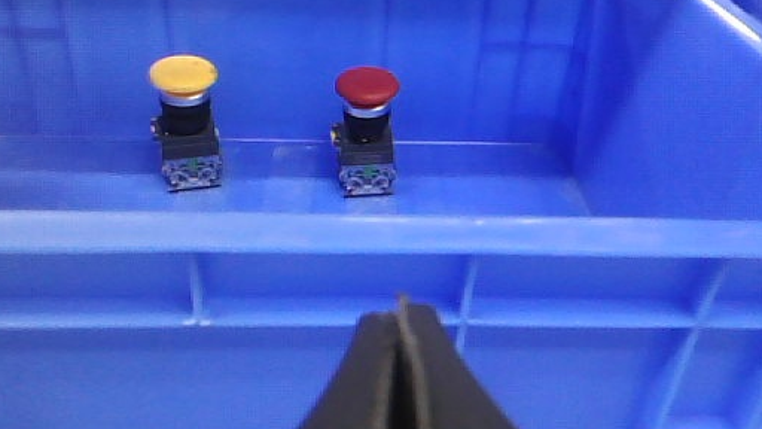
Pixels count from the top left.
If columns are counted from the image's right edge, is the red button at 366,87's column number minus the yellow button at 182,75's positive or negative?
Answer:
negative
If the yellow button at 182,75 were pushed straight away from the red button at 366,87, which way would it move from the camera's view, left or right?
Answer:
left
